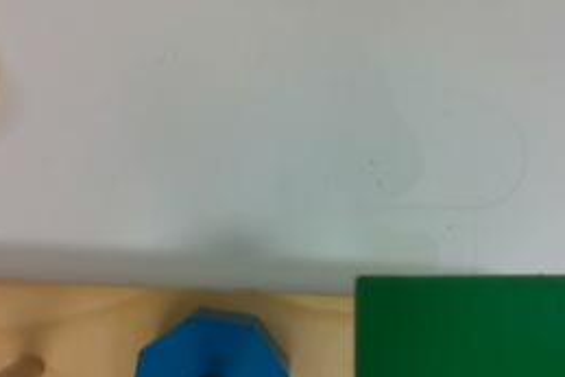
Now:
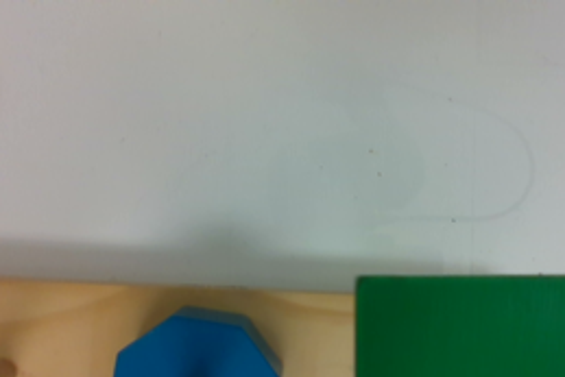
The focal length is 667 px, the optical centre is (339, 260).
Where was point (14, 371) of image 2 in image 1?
[42, 367]
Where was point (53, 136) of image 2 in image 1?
[76, 148]
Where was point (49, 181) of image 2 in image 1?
[72, 191]
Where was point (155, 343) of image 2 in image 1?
[174, 342]
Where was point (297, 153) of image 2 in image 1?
[303, 163]
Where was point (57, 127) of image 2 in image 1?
[80, 140]
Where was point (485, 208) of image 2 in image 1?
[479, 214]
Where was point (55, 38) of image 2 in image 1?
[77, 57]
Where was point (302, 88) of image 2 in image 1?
[307, 102]
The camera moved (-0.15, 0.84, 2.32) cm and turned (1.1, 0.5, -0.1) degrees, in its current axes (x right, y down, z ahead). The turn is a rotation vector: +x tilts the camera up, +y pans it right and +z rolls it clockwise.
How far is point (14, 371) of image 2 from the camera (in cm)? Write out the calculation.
Match in image 1: (42, 367)
Lens distortion: small
Corrected for the turn = (42, 367) rotated by (-1.1, -0.5, 0.1) degrees = (34, 380)
Disparity in x = 34 - 14 = 20 px
Pixels from centre = 34 - 339 = -305 px
Depth = (focal length * move right - pixels from centre * move ahead) / disparity = (667 * (-0.15) - (-305) * 2.32) / 20 = (-100.05 - (-707.6)) / 20 = 607.55 / 20 = 30.4 cm
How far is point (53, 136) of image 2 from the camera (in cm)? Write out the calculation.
Match in image 1: (76, 148)
Lens distortion: small
Corrected for the turn = (76, 148) rotated by (-1.1, -0.5, 0.1) degrees = (70, 160)
Disparity in y = 160 - 136 = 24 px
Pixels from centre = 160 - 260 = -100 px
Depth = (focal length * move down - pixels from centre * move ahead) / disparity = (667 * 0.84 - (-100) * 2.32) / 24 = (560.28 - (-232)) / 24 = 792.28 / 24 = 33.0 cm
